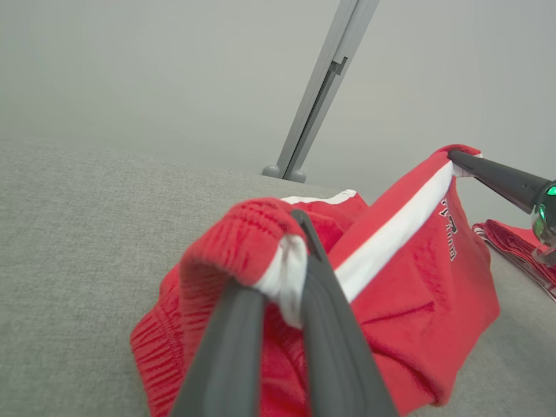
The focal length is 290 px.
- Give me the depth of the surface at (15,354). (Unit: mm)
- 126 millimeters
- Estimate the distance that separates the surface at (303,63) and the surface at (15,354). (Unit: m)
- 0.554 meters
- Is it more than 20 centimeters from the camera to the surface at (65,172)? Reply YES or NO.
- YES
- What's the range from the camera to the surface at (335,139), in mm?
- 649 millimeters
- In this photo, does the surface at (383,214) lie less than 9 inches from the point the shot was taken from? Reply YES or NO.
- YES
